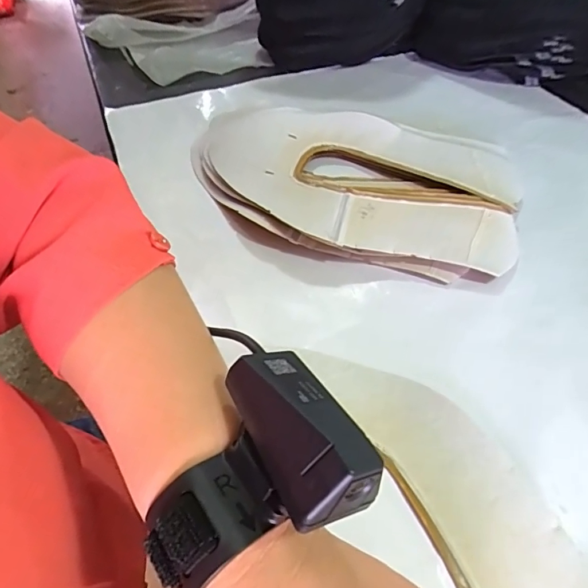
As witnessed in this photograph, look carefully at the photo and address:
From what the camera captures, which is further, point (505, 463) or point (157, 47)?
point (157, 47)

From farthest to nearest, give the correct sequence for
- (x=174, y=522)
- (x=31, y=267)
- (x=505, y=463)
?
(x=505, y=463)
(x=31, y=267)
(x=174, y=522)

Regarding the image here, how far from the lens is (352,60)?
62.9 centimetres

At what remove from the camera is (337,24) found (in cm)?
53.2

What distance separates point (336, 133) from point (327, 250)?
0.536 ft

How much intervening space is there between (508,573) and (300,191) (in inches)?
11.76

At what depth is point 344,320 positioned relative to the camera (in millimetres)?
321

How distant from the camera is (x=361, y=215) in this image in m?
0.36

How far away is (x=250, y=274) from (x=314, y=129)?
6.84 inches

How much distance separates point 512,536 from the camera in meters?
0.22

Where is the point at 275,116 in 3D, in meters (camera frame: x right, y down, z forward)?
(-0.018, -0.182, 0.441)

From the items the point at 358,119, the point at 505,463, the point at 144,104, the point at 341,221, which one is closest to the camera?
the point at 505,463

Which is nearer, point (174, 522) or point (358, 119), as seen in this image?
point (174, 522)

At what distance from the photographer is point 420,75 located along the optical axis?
0.57m

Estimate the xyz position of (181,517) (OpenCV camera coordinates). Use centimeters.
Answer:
(-3.9, 7.8, 14.9)

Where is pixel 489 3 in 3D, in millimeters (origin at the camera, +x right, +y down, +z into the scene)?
(225, -335, 498)

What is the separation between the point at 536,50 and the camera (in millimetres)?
509

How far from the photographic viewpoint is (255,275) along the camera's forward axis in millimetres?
359

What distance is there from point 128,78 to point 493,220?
20.87 inches

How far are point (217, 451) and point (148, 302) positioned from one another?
7.4cm

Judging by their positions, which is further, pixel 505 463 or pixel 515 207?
pixel 515 207

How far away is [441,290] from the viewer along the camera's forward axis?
327 millimetres

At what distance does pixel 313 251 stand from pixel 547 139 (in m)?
0.31
